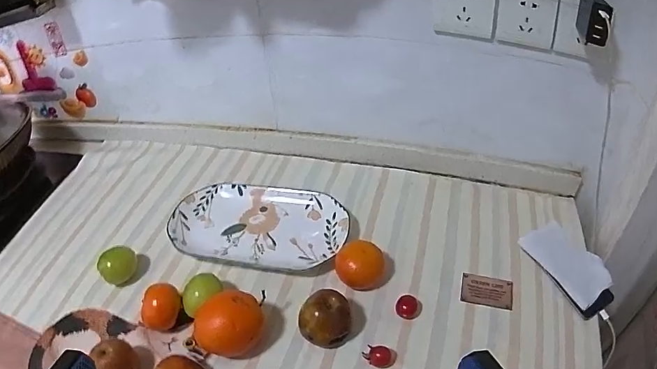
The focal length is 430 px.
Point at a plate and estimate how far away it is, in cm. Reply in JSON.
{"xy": [265, 227], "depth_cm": 66.9}
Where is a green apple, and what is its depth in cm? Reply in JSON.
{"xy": [203, 287], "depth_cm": 54.9}
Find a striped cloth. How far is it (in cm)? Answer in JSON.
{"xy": [440, 227], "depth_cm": 63.5}
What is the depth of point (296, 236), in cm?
64.7
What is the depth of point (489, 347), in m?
0.482
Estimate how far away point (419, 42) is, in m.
0.576
